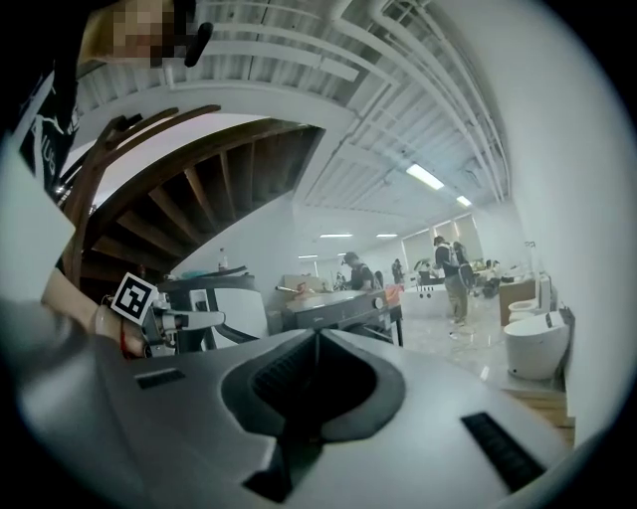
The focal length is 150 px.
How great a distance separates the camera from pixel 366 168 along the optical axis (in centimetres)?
222.9

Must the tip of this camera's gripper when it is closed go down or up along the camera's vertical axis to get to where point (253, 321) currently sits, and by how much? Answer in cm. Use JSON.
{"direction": "down", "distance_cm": 28.6}

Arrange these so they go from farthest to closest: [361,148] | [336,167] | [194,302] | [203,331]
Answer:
[336,167] → [361,148] → [194,302] → [203,331]

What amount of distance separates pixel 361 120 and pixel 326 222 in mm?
3031

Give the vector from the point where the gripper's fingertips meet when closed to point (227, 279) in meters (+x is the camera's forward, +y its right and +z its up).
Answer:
(0.579, -0.469, -0.067)

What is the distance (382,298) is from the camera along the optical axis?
2.819 feet

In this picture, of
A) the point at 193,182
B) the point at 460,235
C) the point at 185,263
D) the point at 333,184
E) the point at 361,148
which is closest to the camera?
the point at 193,182

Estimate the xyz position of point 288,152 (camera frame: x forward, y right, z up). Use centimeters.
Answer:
(144.9, -36.4, 115.5)

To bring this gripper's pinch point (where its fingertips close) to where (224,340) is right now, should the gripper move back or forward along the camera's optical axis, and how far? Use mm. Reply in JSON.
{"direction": "forward", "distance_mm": 459}

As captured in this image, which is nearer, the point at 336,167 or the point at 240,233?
the point at 240,233

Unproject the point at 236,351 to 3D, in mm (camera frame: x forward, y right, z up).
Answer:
(66, -45, -51)

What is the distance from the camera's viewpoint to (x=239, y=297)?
0.683 m

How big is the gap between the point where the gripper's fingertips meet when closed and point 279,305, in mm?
2091

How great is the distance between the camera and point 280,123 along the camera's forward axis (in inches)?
40.05

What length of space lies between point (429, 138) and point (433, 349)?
295.3cm

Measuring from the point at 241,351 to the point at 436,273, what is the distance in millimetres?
5549

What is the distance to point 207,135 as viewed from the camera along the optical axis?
740 mm

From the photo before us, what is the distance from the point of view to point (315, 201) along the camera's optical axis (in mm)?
3080

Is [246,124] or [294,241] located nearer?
[246,124]

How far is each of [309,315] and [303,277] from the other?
5.041 feet

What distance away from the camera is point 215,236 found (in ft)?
5.667

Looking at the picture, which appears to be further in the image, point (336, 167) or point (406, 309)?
point (406, 309)

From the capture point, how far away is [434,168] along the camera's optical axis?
2162mm

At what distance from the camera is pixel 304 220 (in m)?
3.809

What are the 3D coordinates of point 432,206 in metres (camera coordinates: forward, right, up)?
(3.788, 3.366, 1.516)

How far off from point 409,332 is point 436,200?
3543mm

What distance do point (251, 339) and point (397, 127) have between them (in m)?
2.532
